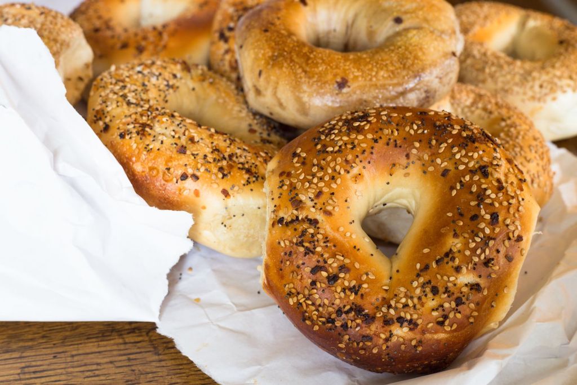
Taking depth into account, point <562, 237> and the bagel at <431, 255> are 99 millimeters apart.
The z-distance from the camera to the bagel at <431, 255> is 311 millimeters.
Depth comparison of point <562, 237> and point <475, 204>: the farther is point <562, 237>.
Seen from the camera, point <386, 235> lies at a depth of 381 millimeters.
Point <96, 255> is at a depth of 339 millimeters.
